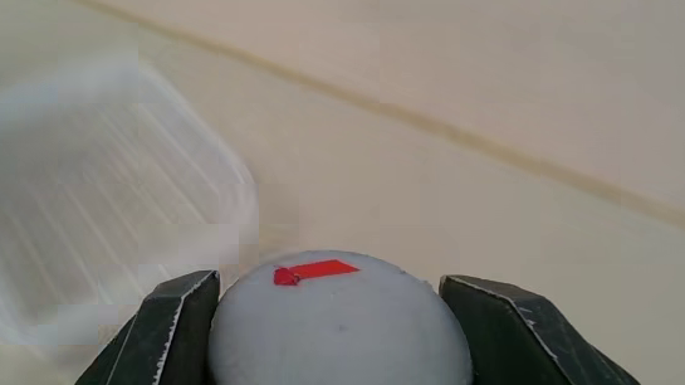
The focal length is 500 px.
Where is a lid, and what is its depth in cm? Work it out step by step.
Location: (339, 364)
Edges: (210, 369), (471, 369)
Apparent span = 471 - 210 = 261 px
Real span: about 4.2 cm
Distance from the camera = focal length * real span / apparent span = 500 * 4.2 / 261 = 8.0 cm
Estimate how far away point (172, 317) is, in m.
0.072
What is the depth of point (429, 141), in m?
0.277
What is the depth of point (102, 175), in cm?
24.3
